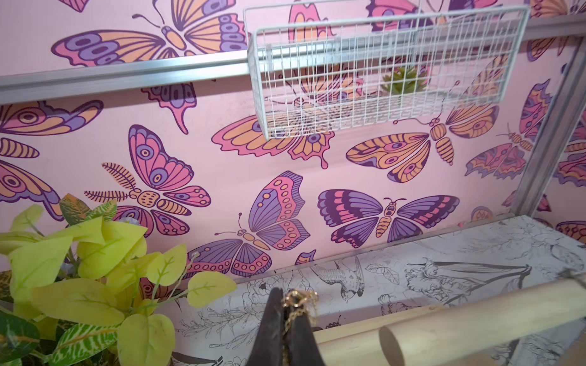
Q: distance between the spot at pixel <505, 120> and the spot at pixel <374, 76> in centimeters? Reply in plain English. I get 35.0 cm.
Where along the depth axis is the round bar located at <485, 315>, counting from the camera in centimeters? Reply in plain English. Estimated at 10.8 cm.
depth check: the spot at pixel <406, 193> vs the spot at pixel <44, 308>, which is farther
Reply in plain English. The farther one is the spot at pixel <406, 193>.
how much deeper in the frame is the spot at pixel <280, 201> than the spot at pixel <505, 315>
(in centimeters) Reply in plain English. 32.4 cm, approximately.
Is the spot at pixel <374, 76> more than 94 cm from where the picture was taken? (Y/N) N
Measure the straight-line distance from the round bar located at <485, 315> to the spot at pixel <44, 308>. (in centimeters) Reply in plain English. It's about 25.8 cm.
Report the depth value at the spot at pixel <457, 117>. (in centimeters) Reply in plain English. Around 46.0 cm.
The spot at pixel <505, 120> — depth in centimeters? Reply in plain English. Roughly 49.0 cm.
